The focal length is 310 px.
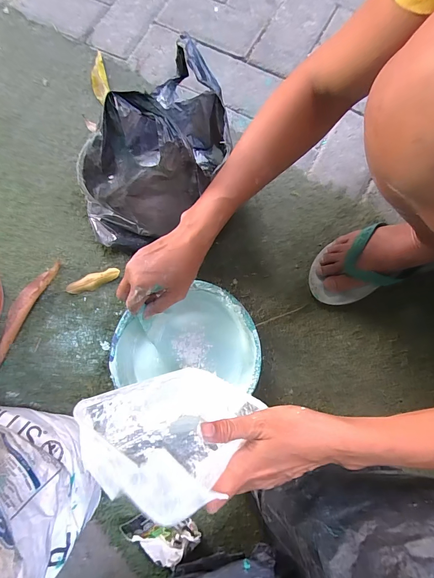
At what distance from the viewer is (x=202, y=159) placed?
51.9 cm

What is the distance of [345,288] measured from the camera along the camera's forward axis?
48.8 cm

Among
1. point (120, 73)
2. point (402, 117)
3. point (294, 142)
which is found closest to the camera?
point (402, 117)

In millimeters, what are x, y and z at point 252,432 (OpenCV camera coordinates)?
(30, 122, 265)

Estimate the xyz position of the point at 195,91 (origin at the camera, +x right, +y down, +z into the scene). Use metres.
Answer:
(-0.041, -0.380, 0.602)

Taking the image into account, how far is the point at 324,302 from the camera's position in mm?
492

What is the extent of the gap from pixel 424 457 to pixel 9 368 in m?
0.544

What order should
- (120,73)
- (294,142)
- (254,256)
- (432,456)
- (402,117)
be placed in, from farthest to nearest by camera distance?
1. (120,73)
2. (254,256)
3. (294,142)
4. (432,456)
5. (402,117)

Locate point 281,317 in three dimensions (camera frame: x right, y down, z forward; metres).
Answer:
(0.102, 0.046, 0.495)

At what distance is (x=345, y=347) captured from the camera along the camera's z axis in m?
0.486

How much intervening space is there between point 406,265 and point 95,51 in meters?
0.700

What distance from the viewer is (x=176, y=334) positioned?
46.0 centimetres

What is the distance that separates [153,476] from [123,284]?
8.24 inches

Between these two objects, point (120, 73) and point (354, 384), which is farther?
point (120, 73)

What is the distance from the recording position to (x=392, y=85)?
6.77 inches

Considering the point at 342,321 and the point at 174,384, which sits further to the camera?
the point at 342,321

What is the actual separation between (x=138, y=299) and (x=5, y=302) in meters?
0.293

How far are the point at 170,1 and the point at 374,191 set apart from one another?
22.39 inches

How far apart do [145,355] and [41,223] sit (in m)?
0.302

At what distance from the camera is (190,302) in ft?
1.526

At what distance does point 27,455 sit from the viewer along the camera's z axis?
336mm

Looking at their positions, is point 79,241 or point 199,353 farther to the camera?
point 79,241

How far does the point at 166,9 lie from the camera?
637 millimetres
